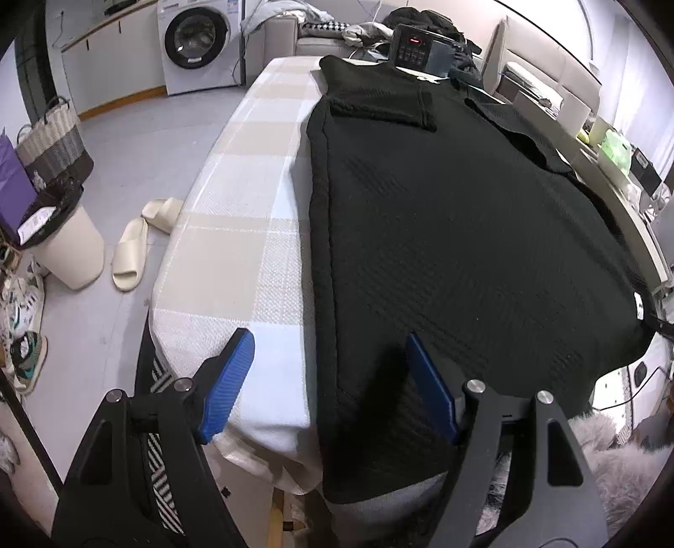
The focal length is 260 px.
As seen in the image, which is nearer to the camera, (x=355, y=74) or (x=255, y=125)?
(x=255, y=125)

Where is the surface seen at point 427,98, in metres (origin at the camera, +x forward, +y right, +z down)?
(0.333, 0.153, -0.273)

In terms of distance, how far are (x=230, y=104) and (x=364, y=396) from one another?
1.991 m

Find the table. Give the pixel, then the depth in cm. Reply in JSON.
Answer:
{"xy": [236, 236], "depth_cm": 17.6}

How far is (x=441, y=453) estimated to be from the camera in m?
0.105

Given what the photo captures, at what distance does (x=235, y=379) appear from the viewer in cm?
9.3

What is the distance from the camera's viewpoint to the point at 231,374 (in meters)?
0.091

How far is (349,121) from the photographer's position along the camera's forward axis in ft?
0.905

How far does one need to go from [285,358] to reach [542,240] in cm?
27.8

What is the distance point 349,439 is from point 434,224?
0.548 ft

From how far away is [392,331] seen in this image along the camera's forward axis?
144mm

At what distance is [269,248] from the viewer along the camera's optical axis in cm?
17.3

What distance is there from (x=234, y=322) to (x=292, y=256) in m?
0.058

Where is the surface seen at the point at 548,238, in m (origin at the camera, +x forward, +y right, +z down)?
(0.217, 0.244, -0.034)

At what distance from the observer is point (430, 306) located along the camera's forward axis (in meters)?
0.156

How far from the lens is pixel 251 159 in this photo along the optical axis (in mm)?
230

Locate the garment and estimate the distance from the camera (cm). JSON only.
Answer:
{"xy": [442, 219], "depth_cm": 20.1}

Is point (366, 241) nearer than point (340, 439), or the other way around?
point (340, 439)

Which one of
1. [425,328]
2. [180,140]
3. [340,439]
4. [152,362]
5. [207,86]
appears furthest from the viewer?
[207,86]
